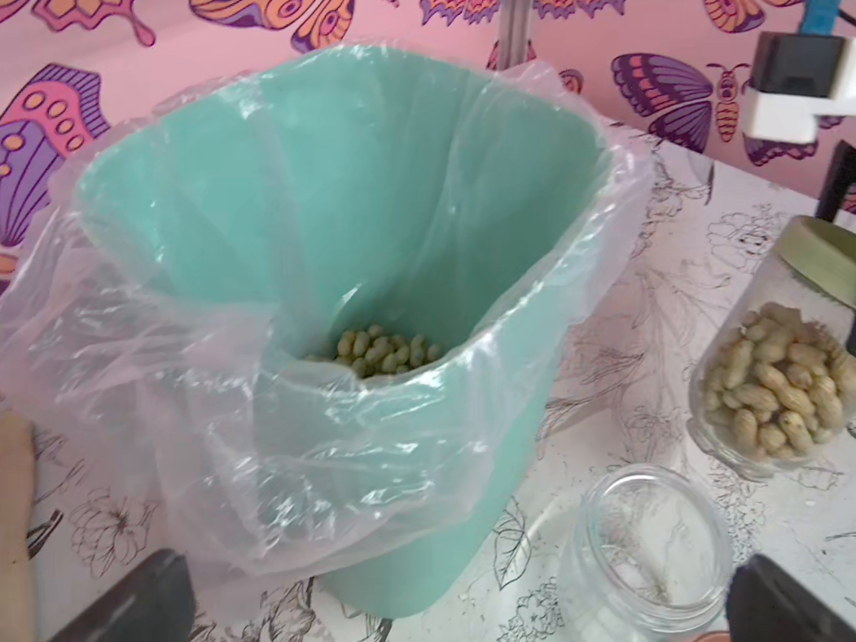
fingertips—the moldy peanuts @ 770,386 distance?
The gap between the jaw tips and the moldy peanuts @ 770,386 is about 278 millimetres.
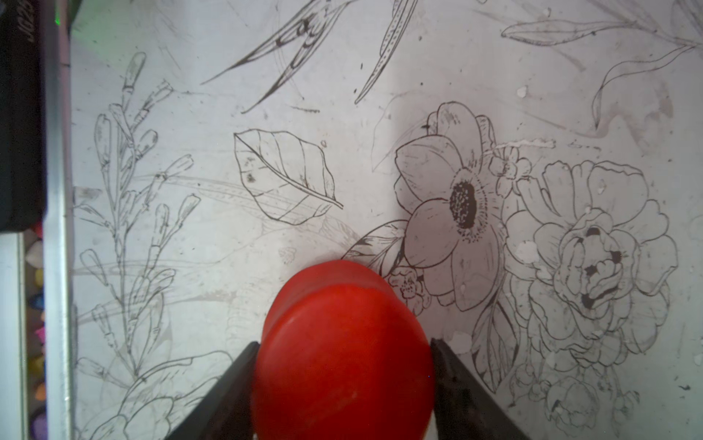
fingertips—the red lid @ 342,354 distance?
The gap between the jaw tips and the red lid @ 342,354 is about 17 millimetres.
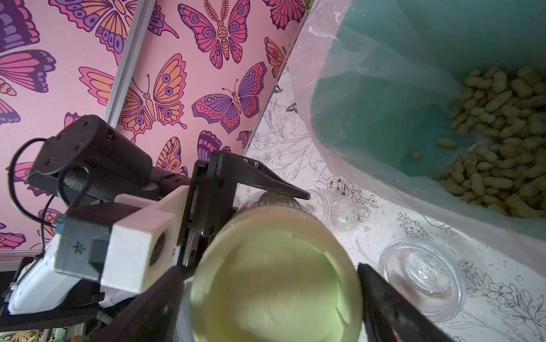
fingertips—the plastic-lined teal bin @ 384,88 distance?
The gap between the jaw tips and the plastic-lined teal bin @ 384,88 is about 216 millimetres.
